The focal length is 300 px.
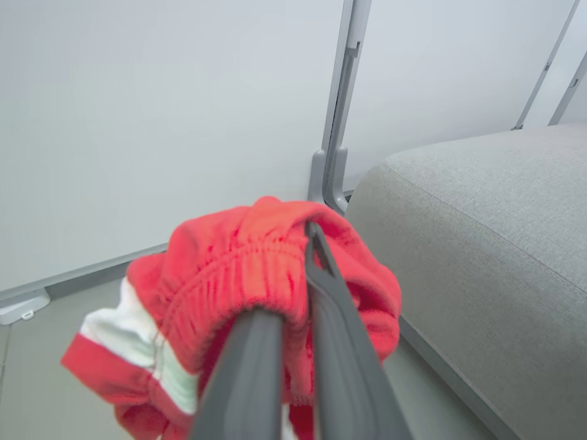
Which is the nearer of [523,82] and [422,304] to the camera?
[422,304]

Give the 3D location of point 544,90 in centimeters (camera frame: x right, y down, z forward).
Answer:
(97.4, -50.5, 107.5)

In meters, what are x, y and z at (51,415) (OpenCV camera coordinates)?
(-0.394, 0.319, 0.482)

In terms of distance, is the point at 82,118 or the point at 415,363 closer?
the point at 82,118

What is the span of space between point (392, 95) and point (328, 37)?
286 mm

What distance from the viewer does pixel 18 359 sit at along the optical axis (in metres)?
0.550

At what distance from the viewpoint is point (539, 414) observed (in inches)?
13.83

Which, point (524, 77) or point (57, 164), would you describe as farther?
point (524, 77)

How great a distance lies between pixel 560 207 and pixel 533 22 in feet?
3.334

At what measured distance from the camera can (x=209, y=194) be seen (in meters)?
0.701

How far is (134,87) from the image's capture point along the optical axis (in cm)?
50.2

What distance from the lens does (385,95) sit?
816mm

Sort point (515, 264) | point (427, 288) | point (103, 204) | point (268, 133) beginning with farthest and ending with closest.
point (268, 133) → point (103, 204) → point (427, 288) → point (515, 264)

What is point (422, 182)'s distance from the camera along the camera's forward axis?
48.9 centimetres

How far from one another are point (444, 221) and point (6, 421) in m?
0.759

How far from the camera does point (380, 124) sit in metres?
0.876

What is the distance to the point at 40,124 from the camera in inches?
18.17

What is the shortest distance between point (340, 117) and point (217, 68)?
0.352 metres

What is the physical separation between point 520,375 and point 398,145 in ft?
2.481

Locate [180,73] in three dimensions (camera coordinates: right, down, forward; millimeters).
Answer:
(-201, -263, 526)

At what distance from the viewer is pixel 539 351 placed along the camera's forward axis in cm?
34.1

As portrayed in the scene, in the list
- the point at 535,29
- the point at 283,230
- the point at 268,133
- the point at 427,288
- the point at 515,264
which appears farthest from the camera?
the point at 535,29

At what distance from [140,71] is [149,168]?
7.13 inches
